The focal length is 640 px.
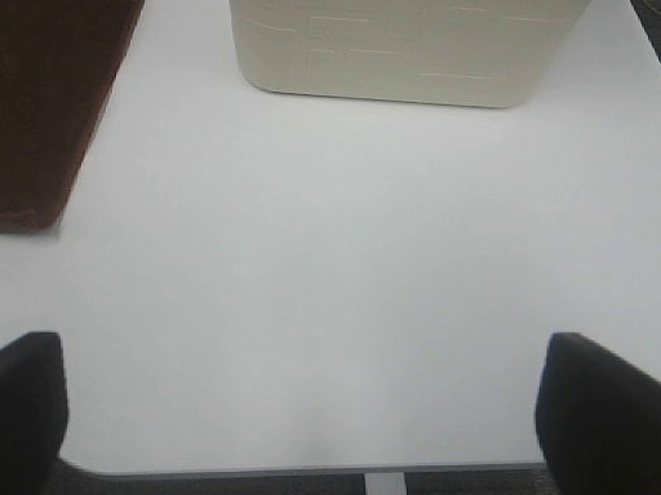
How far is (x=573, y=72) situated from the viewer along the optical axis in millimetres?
501

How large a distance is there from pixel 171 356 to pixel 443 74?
0.253m

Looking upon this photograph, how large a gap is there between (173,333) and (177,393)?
0.035 m

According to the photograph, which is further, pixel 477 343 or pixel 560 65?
pixel 560 65

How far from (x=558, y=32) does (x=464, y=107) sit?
9.0cm

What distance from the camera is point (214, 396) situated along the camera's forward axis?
344mm

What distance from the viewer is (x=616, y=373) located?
0.103m

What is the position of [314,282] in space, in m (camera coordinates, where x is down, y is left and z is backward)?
(0.021, 0.010, -0.385)

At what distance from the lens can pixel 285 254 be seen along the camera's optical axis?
1.295ft

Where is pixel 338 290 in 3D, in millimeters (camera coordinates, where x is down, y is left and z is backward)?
(25, -5, -384)

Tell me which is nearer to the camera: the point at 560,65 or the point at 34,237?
the point at 34,237

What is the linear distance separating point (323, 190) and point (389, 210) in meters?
0.045

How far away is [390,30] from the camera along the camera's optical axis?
15.70 inches

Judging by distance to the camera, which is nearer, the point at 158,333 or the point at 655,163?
the point at 158,333

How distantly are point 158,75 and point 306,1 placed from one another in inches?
5.79

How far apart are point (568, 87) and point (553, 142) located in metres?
0.062

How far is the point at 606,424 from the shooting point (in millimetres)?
102

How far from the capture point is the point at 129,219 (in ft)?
1.316

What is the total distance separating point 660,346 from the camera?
379mm

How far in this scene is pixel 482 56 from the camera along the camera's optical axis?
416mm

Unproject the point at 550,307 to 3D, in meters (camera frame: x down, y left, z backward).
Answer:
(0.035, -0.128, -0.388)
